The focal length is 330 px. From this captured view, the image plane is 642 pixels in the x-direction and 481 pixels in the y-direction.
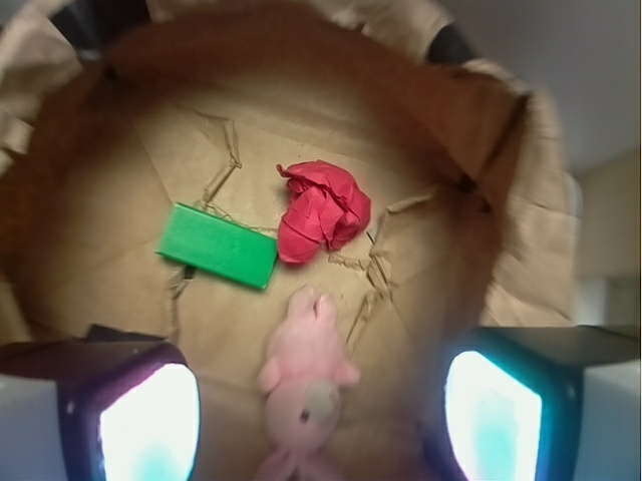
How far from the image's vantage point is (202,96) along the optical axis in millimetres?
214

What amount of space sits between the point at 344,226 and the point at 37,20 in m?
0.171

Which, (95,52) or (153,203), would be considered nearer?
(95,52)

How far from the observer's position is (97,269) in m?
0.190

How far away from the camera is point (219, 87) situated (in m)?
0.215

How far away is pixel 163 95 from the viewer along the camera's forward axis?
21.2 cm

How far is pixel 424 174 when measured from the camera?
212mm

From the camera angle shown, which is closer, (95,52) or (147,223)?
(95,52)

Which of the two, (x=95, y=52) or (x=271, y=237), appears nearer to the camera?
(x=95, y=52)

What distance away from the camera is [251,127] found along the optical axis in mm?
216

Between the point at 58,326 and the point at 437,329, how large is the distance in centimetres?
22.2

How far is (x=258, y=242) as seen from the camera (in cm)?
19.1

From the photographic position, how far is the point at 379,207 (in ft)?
0.683

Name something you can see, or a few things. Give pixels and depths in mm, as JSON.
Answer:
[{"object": "green block", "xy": [218, 246], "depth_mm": 188}, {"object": "red crumpled wad", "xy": [323, 209], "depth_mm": 178}, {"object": "pink bunny", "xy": [302, 376], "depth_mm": 166}]

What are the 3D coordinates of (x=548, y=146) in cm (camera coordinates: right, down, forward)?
(8.4, -3.4, 10.8)

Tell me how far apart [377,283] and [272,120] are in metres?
0.125

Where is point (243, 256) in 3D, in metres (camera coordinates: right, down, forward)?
(-0.035, 0.006, 0.189)

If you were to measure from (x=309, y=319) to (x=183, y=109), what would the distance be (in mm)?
157
